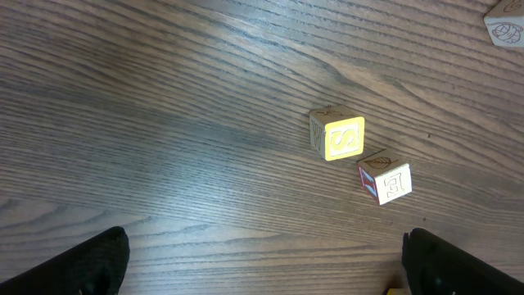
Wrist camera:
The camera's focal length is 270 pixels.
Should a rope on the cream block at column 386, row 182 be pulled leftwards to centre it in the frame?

Yes

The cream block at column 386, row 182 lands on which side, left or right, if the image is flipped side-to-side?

Left

